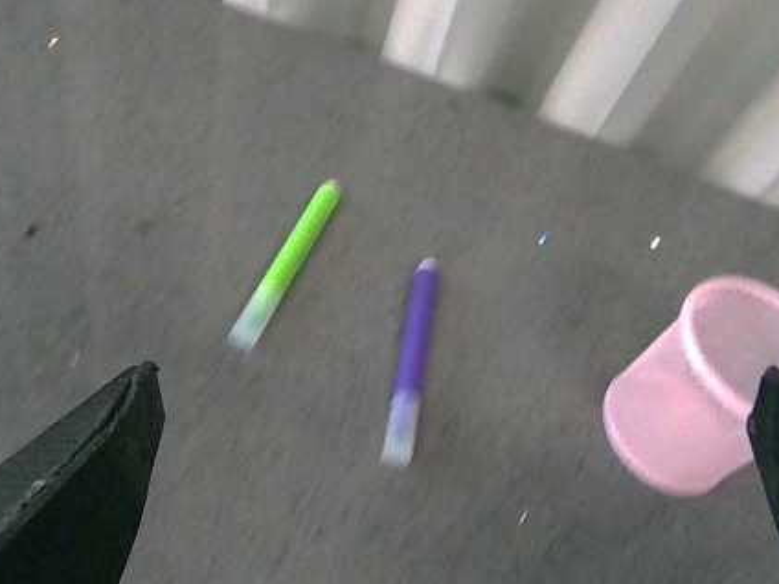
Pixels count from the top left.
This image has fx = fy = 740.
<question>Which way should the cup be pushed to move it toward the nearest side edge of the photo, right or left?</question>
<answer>Right.</answer>
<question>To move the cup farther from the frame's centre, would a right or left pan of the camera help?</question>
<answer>Left.</answer>
